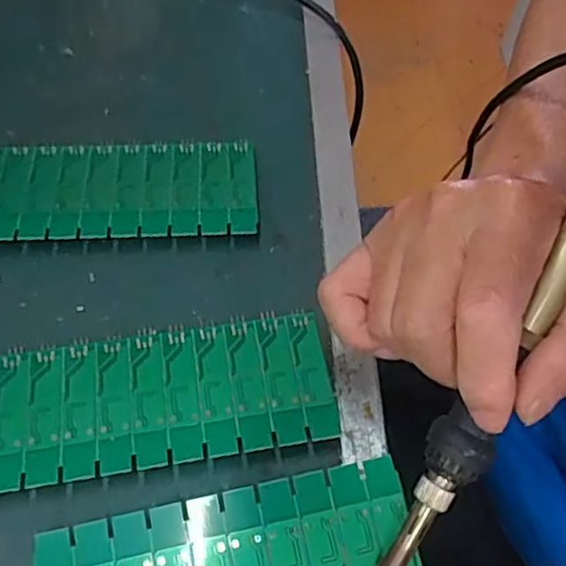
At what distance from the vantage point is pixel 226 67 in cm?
40.1

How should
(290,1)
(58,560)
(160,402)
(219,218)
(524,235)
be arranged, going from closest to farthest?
(524,235)
(58,560)
(160,402)
(219,218)
(290,1)

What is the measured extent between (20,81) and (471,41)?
1.45 meters

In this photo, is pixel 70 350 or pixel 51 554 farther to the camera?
pixel 70 350

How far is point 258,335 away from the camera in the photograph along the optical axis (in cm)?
30.6

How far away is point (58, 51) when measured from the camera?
0.40 meters

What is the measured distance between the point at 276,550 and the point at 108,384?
0.10 metres

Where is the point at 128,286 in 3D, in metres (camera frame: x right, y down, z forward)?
(-0.072, 0.002, 0.323)

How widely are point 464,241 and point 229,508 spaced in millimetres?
134

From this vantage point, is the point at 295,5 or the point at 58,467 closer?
the point at 58,467

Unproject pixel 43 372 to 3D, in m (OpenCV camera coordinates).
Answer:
(-0.102, 0.038, 0.294)

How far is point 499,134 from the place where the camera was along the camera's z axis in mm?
315

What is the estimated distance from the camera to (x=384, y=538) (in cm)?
25.7

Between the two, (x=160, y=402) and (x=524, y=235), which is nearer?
(x=524, y=235)

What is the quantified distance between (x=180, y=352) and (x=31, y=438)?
6.9 centimetres

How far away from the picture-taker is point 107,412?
28.2 centimetres

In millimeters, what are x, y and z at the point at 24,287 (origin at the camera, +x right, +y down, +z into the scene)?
(-120, 3, 323)

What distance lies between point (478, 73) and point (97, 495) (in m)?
1.51

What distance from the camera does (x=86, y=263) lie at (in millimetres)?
328

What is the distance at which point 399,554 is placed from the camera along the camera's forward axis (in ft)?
0.77

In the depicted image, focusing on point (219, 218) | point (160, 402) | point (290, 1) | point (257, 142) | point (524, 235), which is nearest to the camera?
point (524, 235)

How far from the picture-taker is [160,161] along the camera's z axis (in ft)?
1.16

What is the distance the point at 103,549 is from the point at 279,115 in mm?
243
